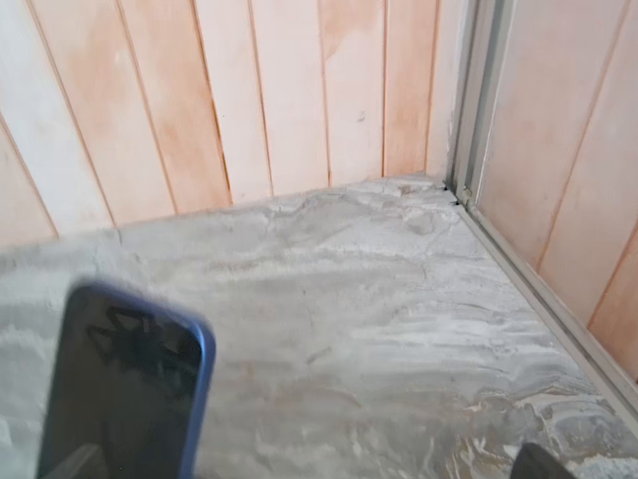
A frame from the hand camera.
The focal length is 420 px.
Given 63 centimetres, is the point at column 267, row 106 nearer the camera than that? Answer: Yes
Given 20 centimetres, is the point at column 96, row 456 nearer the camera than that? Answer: Yes
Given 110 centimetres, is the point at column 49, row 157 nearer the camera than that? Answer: Yes
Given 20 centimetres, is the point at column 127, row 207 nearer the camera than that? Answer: No
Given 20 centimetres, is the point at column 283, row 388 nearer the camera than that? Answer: No
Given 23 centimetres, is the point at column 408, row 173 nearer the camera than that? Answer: No
